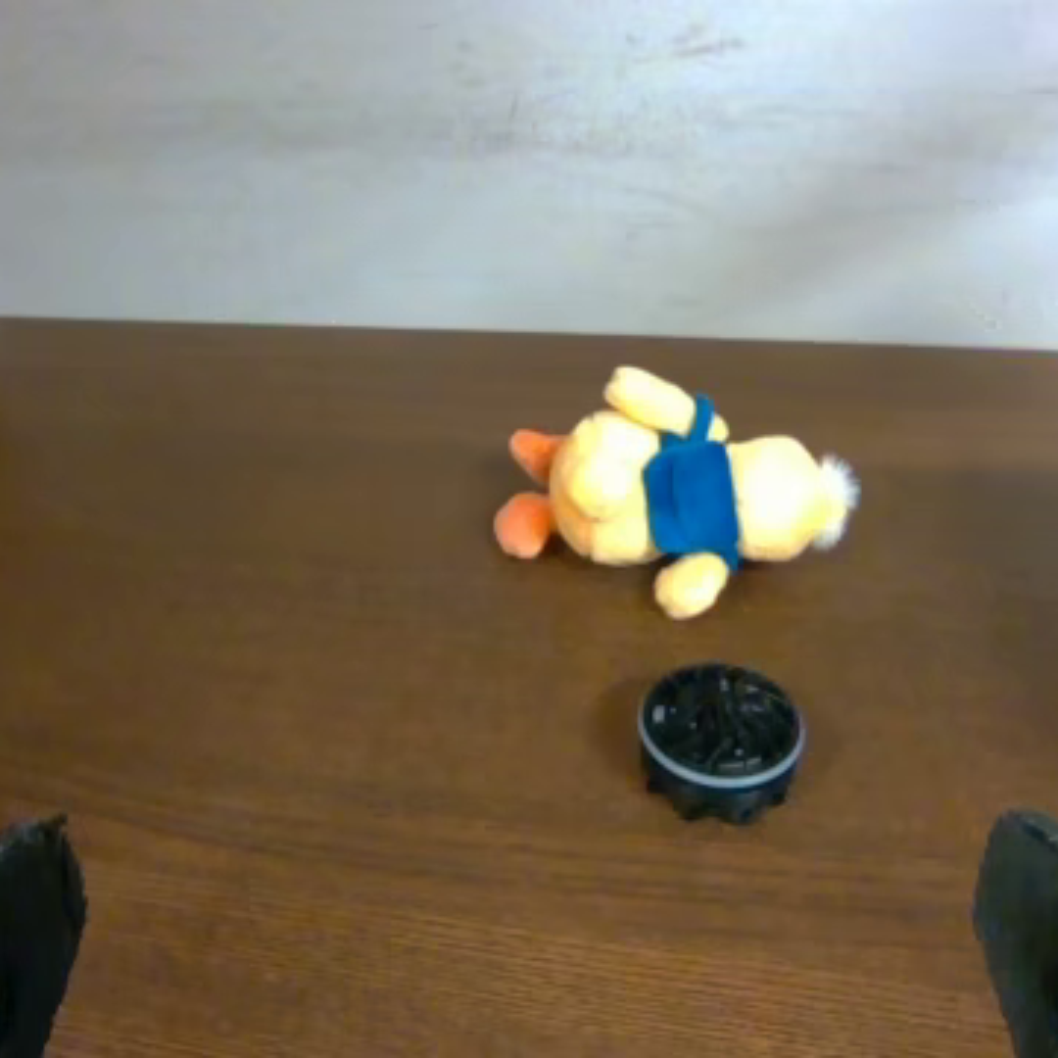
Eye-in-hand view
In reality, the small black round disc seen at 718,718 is 5.0 centimeters wide.
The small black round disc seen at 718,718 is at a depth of 30.6 centimeters.
